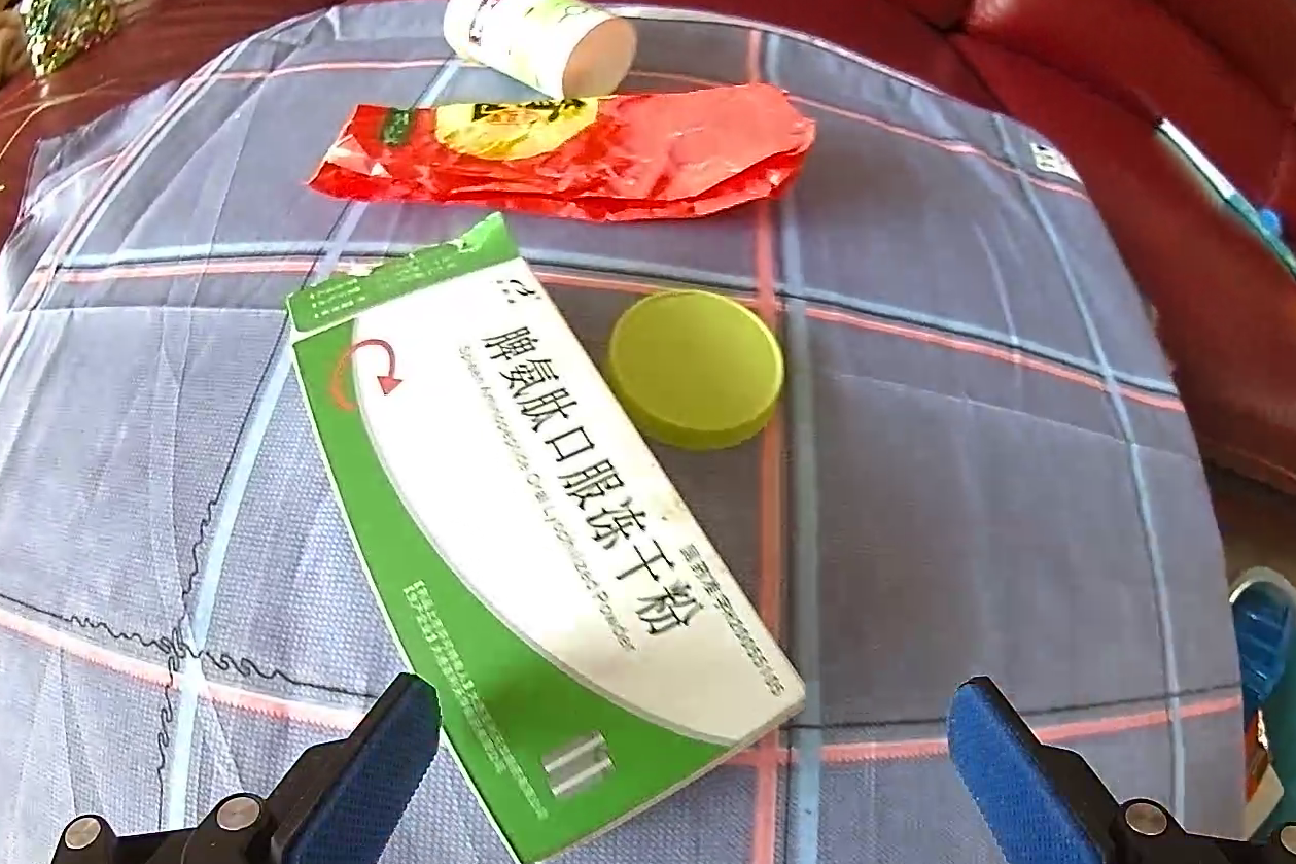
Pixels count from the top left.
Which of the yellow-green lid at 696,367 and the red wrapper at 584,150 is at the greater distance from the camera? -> the red wrapper
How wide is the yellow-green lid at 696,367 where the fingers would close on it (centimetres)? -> 5.6 cm
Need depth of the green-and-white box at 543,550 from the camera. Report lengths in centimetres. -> 13.5 cm
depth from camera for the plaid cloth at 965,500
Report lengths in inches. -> 7.9 in
